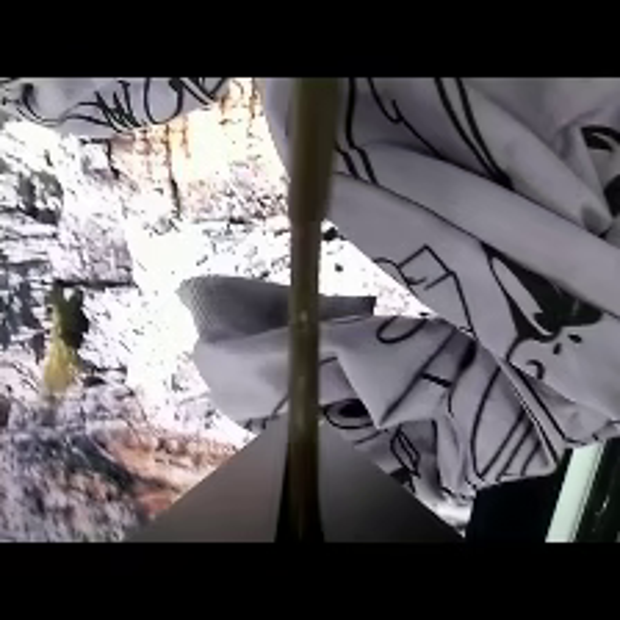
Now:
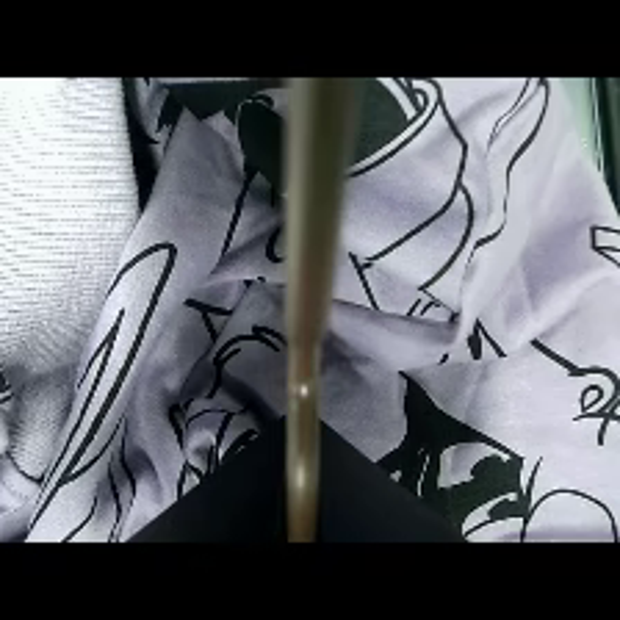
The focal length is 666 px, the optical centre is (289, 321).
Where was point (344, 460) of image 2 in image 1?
on the gripper
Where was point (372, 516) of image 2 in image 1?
on the gripper
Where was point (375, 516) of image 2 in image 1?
on the gripper
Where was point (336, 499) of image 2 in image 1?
on the gripper
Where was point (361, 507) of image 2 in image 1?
on the gripper
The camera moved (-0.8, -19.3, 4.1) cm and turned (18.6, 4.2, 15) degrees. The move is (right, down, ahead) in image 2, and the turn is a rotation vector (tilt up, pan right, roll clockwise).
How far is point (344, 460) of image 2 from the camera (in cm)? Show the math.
Same point in image 1: it moves with the camera, so can't triangulate
Estimated depth ~ 13.2 cm
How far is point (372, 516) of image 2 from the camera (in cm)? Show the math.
Same point in image 1: it moves with the camera, so can't triangulate
Estimated depth ~ 11.0 cm
